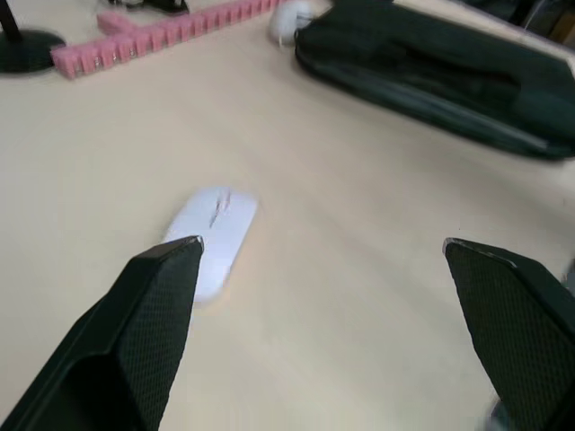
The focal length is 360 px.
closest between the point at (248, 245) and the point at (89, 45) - the point at (248, 245)
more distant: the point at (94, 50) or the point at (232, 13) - the point at (232, 13)
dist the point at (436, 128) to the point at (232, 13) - 36.1cm
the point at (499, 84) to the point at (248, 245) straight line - 37.3cm
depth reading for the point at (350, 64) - 43.7cm
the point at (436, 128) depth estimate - 43.2cm
